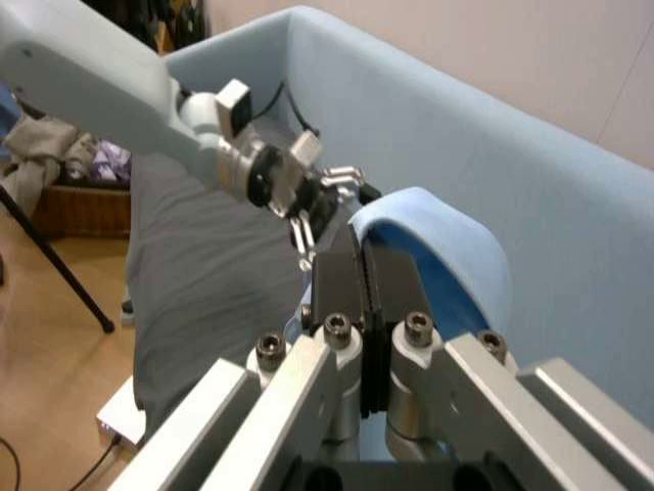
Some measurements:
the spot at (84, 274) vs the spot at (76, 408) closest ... the spot at (76, 408)
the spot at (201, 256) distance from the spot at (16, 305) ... 0.98 m
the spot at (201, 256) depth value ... 0.73 m
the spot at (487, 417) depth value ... 0.07 m
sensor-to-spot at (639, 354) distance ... 0.46 m
